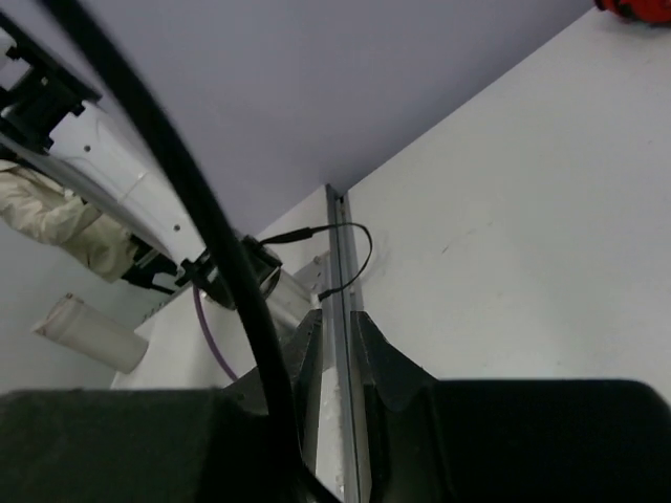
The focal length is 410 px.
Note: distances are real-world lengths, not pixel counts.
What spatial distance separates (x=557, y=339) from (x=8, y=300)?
2252 mm

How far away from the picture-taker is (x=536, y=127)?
47.6 cm

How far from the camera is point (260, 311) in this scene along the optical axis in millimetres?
66

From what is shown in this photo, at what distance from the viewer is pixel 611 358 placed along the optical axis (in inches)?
10.99

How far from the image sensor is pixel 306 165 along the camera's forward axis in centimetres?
72.2

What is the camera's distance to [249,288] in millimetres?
65

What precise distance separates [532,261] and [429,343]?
4.71 inches

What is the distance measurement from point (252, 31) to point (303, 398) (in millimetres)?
624

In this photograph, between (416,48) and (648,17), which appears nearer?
(648,17)

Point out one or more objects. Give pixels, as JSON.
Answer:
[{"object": "thin black cable", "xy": [211, 231]}]

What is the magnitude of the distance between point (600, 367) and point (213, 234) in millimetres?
307

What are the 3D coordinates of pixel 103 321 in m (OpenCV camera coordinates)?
(-0.461, 0.130, 0.794)

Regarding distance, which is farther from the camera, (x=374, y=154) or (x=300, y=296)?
(x=374, y=154)

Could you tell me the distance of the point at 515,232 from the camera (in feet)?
1.32

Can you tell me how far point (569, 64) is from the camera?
1.652ft

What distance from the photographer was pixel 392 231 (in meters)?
0.54

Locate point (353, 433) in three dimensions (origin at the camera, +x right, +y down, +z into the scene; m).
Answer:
(0.012, 0.167, 0.383)

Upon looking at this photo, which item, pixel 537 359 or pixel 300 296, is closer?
pixel 537 359
